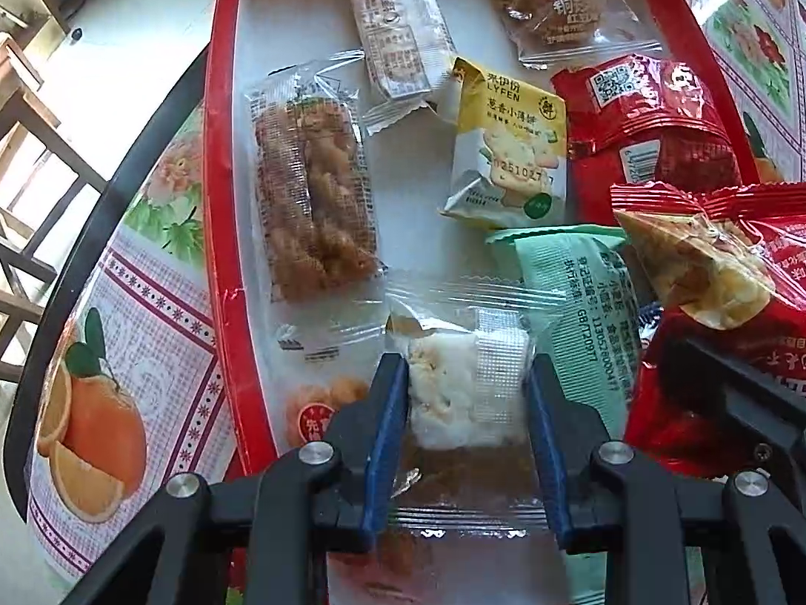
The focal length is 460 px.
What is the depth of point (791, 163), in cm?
23.4
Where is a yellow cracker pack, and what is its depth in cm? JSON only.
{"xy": [513, 147], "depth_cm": 14.7}
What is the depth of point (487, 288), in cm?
14.0
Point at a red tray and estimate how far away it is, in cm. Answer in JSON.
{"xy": [221, 162], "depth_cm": 12.8}
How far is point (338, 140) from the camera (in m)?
0.139
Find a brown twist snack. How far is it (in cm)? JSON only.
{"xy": [312, 192], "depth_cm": 13.4}
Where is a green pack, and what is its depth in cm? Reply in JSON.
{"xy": [575, 296], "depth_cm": 13.0}
